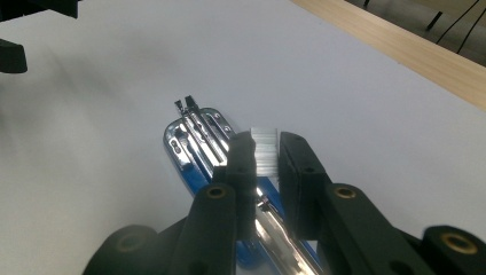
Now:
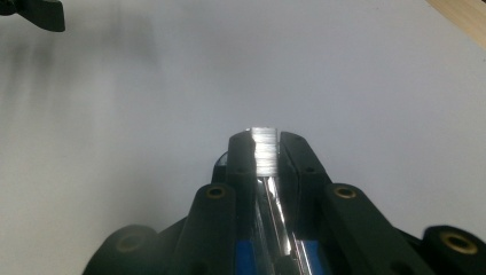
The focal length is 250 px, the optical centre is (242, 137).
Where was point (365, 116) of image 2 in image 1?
[258, 76]
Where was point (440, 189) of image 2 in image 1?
[313, 104]
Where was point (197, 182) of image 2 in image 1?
[155, 155]
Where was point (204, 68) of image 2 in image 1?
[130, 78]
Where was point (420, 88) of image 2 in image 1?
[288, 49]
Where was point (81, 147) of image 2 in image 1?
[46, 165]
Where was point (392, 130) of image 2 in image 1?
[277, 79]
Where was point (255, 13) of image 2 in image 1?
[156, 28]
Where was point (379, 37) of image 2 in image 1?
[254, 23]
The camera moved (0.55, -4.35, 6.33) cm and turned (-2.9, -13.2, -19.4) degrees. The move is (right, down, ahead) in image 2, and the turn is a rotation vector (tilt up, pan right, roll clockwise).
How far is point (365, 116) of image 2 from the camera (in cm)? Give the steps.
Same point in image 1: (258, 76)
Lens distortion: small
Without the rotation = (258, 76) rotated by (2.9, 13.2, 19.4) degrees = (341, 79)
Disparity in y = 79 − 116 = -37 px
Pixels from centre = 79 − 137 = -58 px
Depth = (focal length × move down − pixels from centre × move ahead) / disparity = (250 × (-4.35) − (-58) × 6.33) / (-37) = (-1087.5 − (-367.14)) / (-37) = -720.36 / (-37) = 19.5 cm
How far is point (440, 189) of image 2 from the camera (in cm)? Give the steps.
Same point in image 1: (313, 104)
Lens distortion: small
Without the rotation = (313, 104) rotated by (2.9, 13.2, 19.4) degrees = (391, 126)
Disparity in y = 126 − 189 = -63 px
Pixels from centre = 126 − 137 = -11 px
Depth = (focal length × move down − pixels from centre × move ahead) / disparity = (250 × (-4.35) − (-11) × 6.33) / (-63) = (-1087.5 − (-69.63)) / (-63) = -1017.87 / (-63) = 16.2 cm
